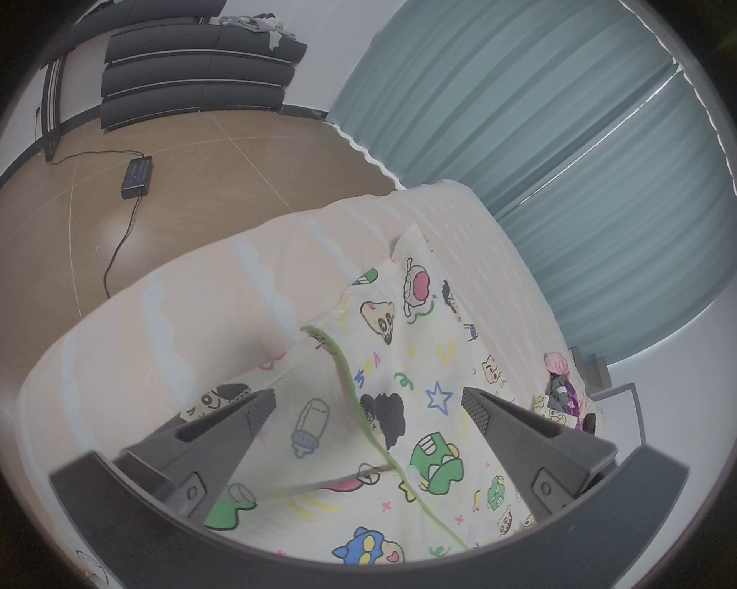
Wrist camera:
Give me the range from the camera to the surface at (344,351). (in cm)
about 11.8 cm
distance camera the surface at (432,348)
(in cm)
about 16.6 cm
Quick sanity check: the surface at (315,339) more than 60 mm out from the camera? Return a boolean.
true
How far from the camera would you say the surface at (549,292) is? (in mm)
about 1167 mm
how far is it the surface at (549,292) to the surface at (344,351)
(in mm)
about 1728 mm
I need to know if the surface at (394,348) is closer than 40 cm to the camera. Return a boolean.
true
